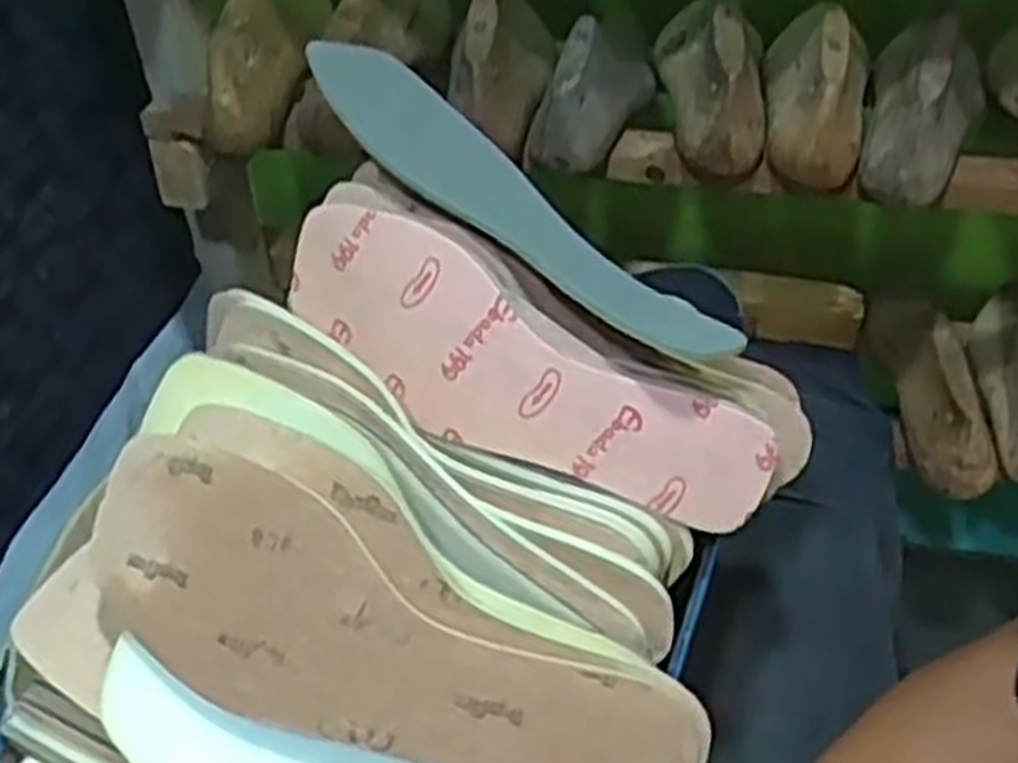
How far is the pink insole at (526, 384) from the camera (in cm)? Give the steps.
Opposite edges: (296, 249), (751, 516)
True span ≈ 23.9 cm
Apparent span = sqrt((751 - 296)^2 + (516 - 249)^2) = 528 px
Focal length ≈ 1090 px
Distance = focal length * true span / apparent span = 1090 * 23.9 / 528 = 49.3 cm
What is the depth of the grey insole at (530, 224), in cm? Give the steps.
Opposite edges: (308, 44), (705, 360)
True span ≈ 24.0 cm
Apparent span = sqrt((705 - 308)^2 + (360 - 44)^2) = 507 px
Distance = focal length * true span / apparent span = 1090 * 24.0 / 507 = 51.6 cm
